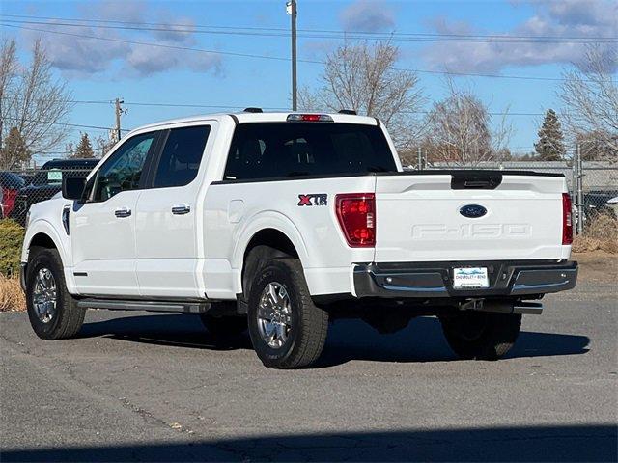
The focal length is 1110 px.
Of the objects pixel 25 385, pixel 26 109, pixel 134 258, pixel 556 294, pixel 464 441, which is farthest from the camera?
pixel 26 109

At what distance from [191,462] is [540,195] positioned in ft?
13.2

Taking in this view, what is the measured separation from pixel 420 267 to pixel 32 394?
295 centimetres

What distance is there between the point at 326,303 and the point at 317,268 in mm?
307

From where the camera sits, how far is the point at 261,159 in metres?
9.81

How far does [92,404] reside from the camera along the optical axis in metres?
7.52

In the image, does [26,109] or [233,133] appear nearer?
[233,133]

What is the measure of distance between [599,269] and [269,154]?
11.1 metres

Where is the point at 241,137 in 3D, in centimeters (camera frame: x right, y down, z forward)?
(-59, -82, 970)

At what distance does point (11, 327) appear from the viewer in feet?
39.1

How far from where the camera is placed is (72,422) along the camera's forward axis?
694cm

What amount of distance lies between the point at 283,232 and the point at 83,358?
2.37m

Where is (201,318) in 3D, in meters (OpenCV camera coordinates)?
(-1.15, 0.93, 11.88)

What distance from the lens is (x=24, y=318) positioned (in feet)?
41.8

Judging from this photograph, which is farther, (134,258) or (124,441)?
(134,258)

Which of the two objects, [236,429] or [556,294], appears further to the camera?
[556,294]

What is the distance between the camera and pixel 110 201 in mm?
10375

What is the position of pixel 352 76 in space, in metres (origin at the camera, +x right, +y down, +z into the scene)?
(1.40, -4.95, 35.50)

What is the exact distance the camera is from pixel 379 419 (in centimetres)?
696

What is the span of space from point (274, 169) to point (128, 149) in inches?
63.9

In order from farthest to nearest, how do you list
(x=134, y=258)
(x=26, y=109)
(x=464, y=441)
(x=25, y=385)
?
(x=26, y=109)
(x=134, y=258)
(x=25, y=385)
(x=464, y=441)

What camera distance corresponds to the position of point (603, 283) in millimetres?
17812

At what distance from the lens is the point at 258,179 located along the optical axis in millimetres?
8930
